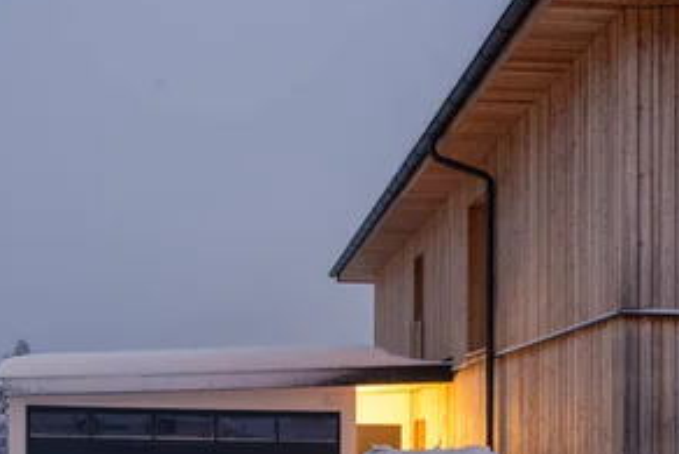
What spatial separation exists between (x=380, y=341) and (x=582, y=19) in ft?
54.4

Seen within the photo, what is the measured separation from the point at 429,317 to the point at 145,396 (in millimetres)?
5001

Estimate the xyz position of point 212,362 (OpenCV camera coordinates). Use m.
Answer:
(-2.07, 2.21, 20.02)

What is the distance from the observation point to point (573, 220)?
508 inches

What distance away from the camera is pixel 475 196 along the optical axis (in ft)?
56.7

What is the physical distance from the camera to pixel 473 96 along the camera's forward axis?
569 inches

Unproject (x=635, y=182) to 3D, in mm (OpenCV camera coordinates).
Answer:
(2688, -391, 11464)

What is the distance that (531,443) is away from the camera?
1423 cm

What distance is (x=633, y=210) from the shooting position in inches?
449

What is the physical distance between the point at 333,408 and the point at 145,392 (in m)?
3.05

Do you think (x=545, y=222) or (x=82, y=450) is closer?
(x=545, y=222)

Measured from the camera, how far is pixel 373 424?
90.7 ft

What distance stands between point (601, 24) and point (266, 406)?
965 centimetres

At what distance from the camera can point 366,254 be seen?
2652 centimetres

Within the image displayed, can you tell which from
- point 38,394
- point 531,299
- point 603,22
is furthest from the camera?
point 38,394

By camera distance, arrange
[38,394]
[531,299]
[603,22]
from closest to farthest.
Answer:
[603,22]
[531,299]
[38,394]

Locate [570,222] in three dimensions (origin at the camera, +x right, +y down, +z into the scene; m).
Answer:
(2.39, -0.04, 13.00)

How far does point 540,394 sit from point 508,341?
1.59 m

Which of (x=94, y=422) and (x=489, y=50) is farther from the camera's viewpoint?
(x=94, y=422)

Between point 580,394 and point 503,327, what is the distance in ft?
10.9

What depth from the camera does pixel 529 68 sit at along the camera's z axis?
43.8 feet

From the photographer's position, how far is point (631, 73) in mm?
11601

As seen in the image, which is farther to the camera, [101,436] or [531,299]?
[101,436]
